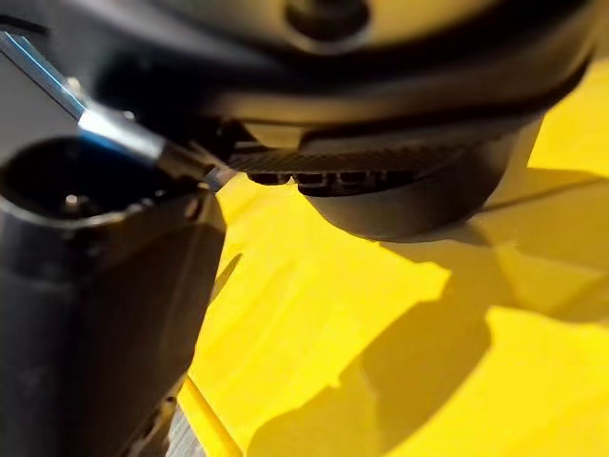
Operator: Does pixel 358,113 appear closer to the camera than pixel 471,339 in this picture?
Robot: Yes
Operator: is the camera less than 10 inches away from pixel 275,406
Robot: Yes
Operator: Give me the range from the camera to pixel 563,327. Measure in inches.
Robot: Pixel 563,327 sits about 4.2 inches away.
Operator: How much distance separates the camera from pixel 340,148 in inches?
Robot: Somewhere near 2.5 inches.
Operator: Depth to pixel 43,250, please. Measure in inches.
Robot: Pixel 43,250 sits about 1.4 inches away.
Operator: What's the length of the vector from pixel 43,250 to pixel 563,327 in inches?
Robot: It comes to 5.9 inches.
